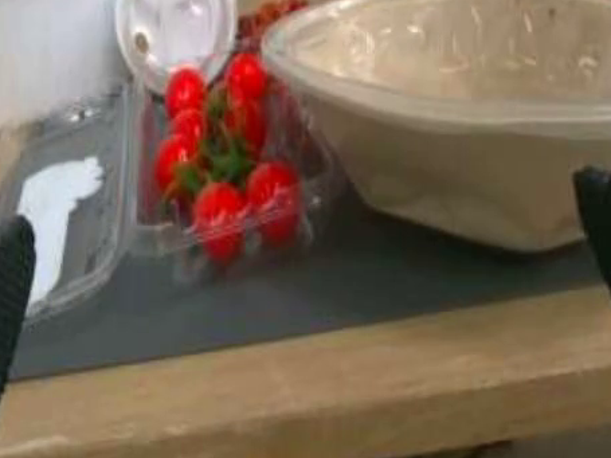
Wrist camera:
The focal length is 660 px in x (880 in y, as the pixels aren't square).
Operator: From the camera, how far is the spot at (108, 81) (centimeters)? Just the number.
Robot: 48.9
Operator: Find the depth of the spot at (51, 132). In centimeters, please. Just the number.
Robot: 44.3
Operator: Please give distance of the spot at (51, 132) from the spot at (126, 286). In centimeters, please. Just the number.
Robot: 18.3
